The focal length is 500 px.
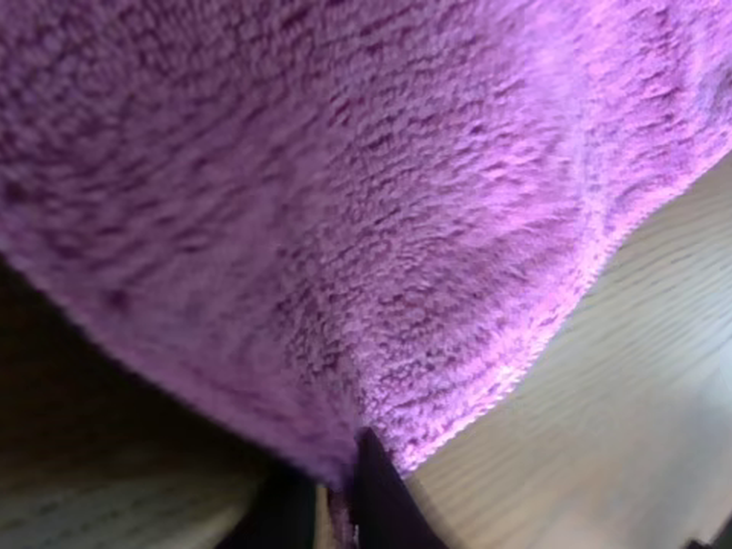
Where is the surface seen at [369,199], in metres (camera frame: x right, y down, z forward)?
(0.000, -0.013, 0.085)

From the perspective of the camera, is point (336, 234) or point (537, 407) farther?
point (537, 407)

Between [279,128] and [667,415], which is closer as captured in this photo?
[279,128]

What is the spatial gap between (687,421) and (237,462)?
0.983 feet

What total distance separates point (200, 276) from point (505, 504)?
0.140m

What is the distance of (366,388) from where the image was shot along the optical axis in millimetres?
98

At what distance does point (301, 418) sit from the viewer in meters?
0.089

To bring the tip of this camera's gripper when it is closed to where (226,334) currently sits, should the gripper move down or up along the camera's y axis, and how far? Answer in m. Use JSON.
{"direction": "up", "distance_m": 0.025}

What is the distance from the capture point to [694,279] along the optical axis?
0.223m

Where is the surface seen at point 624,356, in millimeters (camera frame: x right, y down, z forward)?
(98, 31, 195)

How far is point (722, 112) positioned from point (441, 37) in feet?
0.398

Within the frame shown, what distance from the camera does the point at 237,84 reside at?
0.212 ft

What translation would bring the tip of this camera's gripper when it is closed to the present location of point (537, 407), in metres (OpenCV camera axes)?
(0.061, 0.008, 0.064)

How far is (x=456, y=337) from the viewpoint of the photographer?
11.0cm

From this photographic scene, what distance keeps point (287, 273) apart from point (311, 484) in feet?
0.106

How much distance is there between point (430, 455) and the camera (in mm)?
123

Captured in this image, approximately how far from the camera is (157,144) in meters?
0.060

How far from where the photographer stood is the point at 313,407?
3.56 inches

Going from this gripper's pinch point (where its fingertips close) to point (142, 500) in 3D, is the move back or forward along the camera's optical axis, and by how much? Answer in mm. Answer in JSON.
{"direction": "back", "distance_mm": 20}

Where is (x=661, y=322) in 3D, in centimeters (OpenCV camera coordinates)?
(12.1, 2.0, 21.1)

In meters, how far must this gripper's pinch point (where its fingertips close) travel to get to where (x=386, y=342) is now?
0.024

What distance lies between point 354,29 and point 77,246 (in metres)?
0.049

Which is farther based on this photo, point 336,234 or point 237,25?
point 336,234

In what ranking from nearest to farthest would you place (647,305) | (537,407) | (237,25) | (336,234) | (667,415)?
1. (237,25)
2. (336,234)
3. (537,407)
4. (647,305)
5. (667,415)

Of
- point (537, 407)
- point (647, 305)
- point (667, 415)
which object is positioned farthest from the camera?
point (667, 415)

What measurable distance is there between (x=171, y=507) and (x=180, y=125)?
61mm

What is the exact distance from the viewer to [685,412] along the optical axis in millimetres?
286
